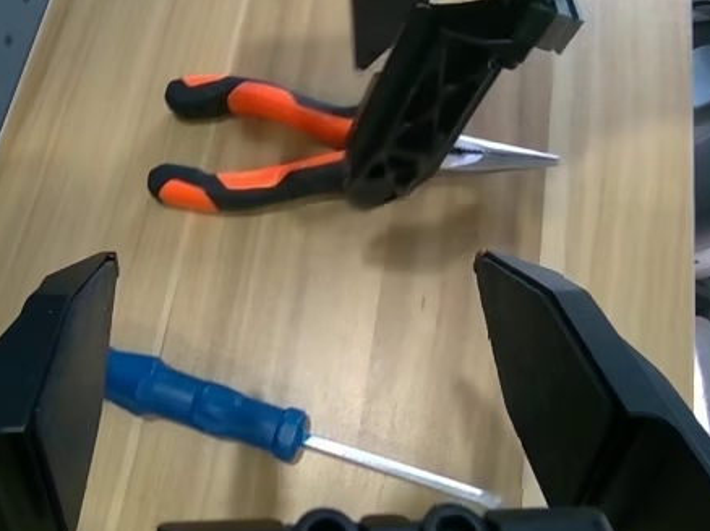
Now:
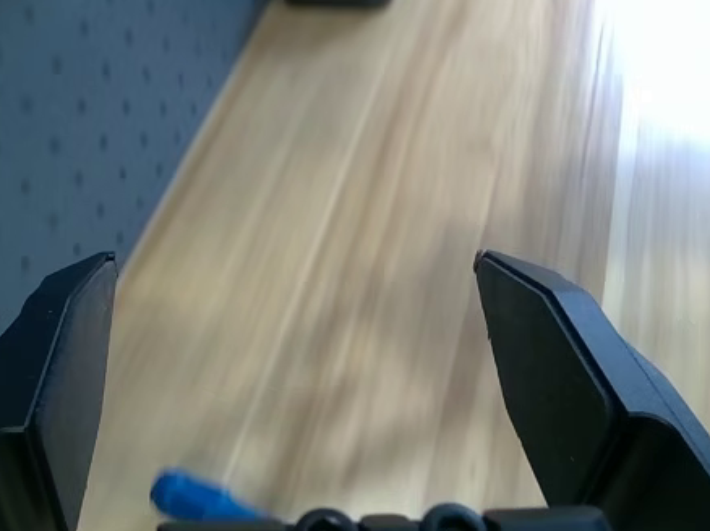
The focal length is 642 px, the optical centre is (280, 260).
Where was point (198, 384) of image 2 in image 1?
[111, 245]
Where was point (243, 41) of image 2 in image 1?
out of view
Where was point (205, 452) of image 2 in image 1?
[130, 321]
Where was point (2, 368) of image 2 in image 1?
on the gripper
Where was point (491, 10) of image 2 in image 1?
out of view
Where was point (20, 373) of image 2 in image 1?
on the gripper
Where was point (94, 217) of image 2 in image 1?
out of view
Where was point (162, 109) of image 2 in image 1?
out of view
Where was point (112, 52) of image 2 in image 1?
out of view
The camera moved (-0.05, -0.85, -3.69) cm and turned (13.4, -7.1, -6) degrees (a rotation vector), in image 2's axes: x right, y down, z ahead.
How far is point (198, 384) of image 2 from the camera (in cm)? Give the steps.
In image 1: (111, 245)
Lens distortion: small
Corrected for the turn = (111, 245) rotated by (-13.4, 7.1, 6) degrees = (186, 382)
Disparity in x = 186 - 198 = -12 px
Pixels from centre = 186 - 280 = -94 px
Depth = (focal length · move right - pixels from centre · move ahead) / disparity = (642 · (-0.05) - (-94) · (-3.69)) / (-12) = (-32.1 - 346.86) / (-12) = -378.96 / (-12) = 31.6 cm
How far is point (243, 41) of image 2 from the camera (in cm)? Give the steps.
In image 1: out of view, so can't triangulate
Depth by eye ≈ 43.2 cm
